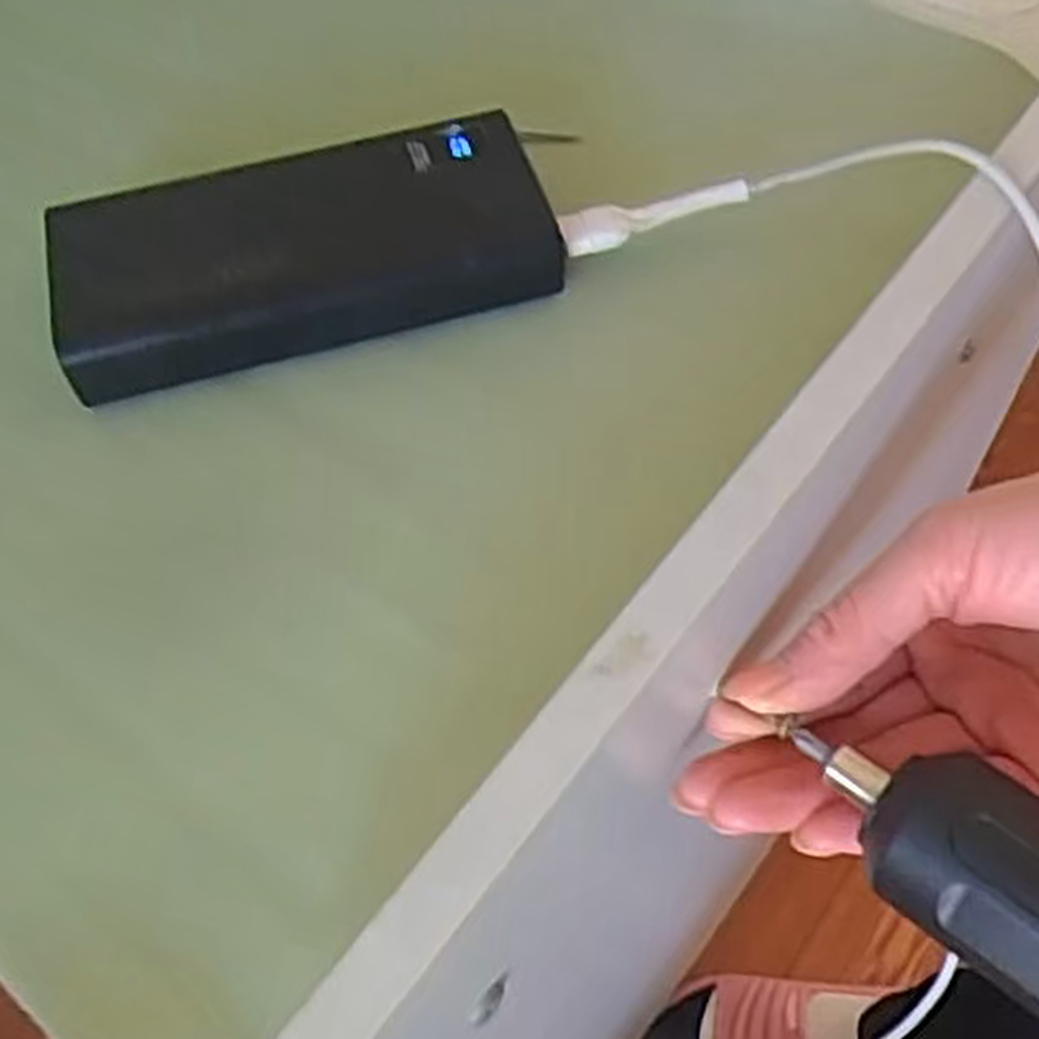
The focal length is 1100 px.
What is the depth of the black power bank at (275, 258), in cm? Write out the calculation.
Opposite edges: (48, 317), (547, 196)
Actual size ≈ 14.8 cm
Size in pixels = sqrt((547 - 48)^2 + (317 - 196)^2) = 513 px
Distance from the camera = focal length * actual size / size in pixels = 1100 * 14.8 / 513 = 31.7 cm
